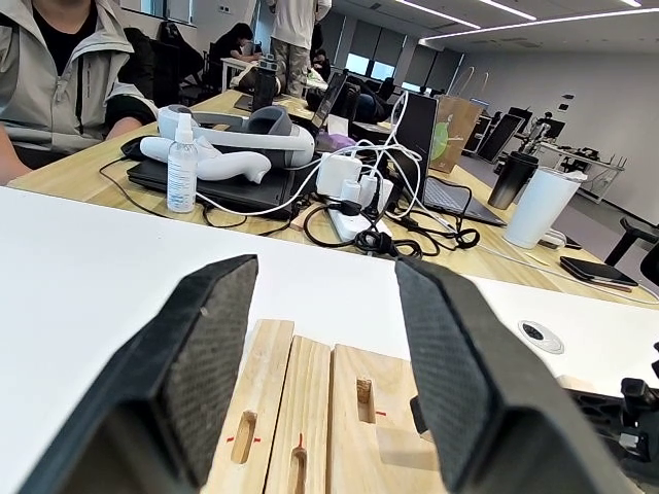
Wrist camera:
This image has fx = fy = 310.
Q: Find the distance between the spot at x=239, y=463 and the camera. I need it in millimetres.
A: Depth: 184mm.
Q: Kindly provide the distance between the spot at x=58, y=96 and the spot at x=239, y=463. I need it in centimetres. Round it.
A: About 96cm apart.
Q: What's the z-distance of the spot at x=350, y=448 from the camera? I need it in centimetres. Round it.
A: That's 20cm.
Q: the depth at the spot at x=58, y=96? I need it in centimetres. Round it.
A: 74cm, roughly.
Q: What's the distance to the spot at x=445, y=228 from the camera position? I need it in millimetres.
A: It's about 702mm away.
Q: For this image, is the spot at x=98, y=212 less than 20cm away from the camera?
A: No
